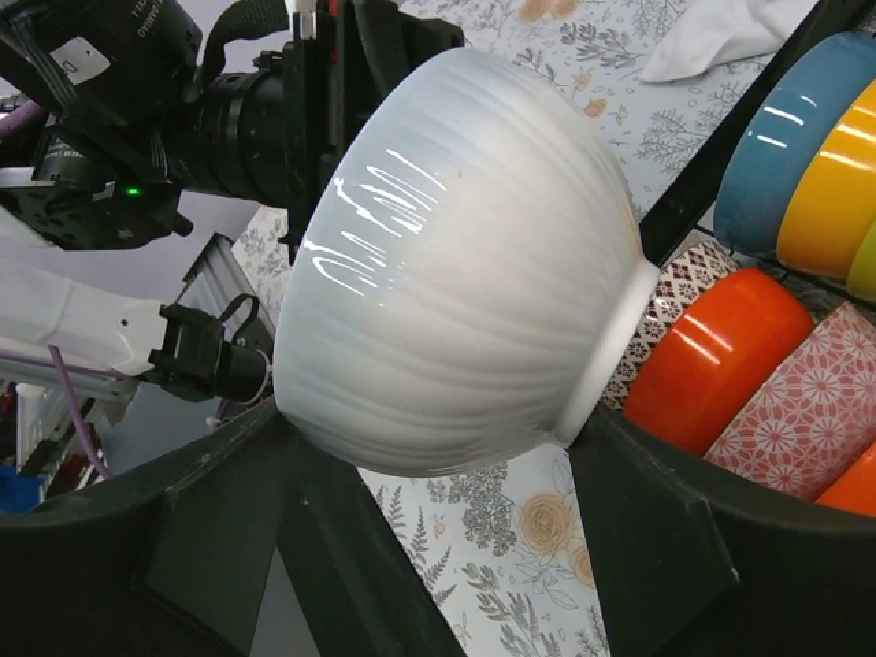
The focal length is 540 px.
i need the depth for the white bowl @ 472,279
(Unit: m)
0.104 m
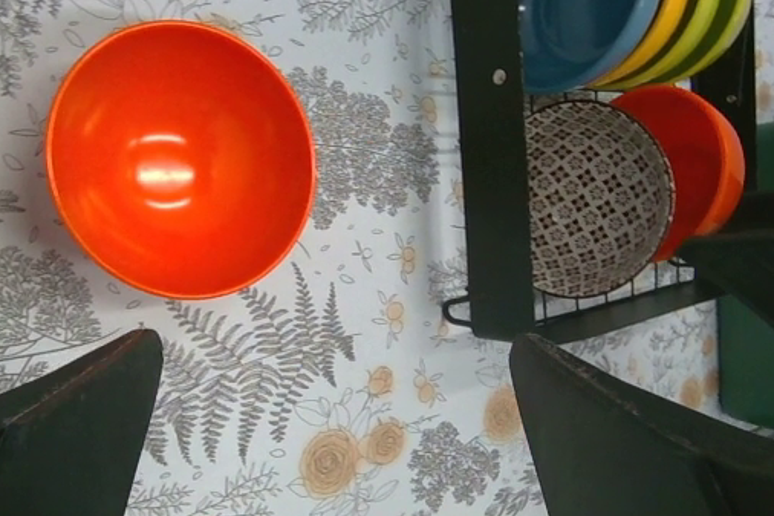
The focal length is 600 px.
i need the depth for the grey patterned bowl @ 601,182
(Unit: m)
0.353 m
